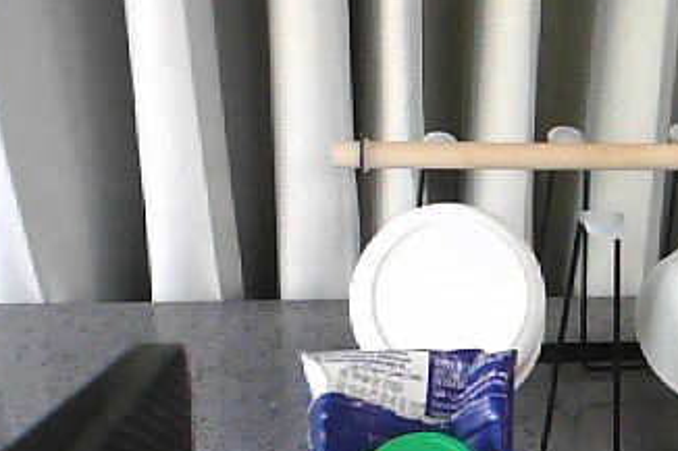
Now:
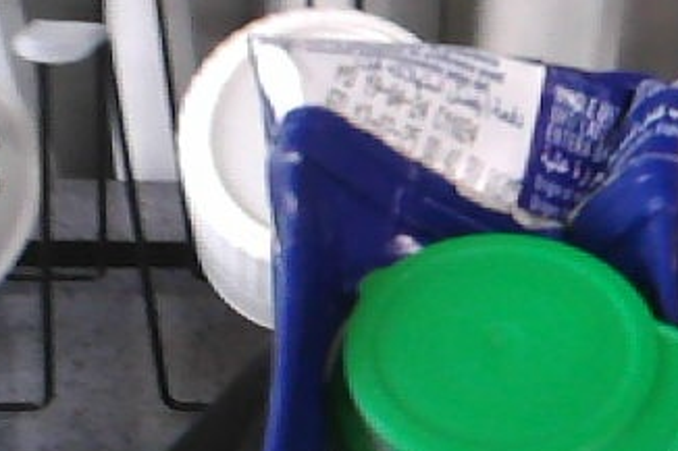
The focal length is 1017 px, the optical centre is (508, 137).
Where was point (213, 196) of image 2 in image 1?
out of view
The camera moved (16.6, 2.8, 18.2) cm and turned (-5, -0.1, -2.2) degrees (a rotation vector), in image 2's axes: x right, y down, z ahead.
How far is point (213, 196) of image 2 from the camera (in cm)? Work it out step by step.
Same point in image 1: out of view, so can't triangulate
Estimated depth ~ 25.8 cm
